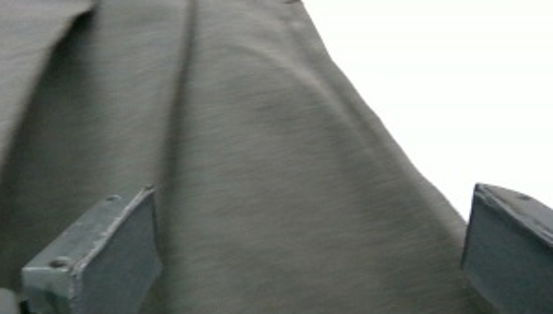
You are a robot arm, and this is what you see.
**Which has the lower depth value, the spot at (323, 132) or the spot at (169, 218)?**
The spot at (169, 218)

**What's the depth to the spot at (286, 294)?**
0.129 m

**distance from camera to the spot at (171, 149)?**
0.164 m

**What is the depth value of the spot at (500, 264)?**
0.082 m

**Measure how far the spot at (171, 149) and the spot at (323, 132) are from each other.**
0.063 m

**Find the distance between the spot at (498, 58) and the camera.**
0.270 m

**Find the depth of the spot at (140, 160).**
0.160 m

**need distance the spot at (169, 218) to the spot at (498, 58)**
0.241 m

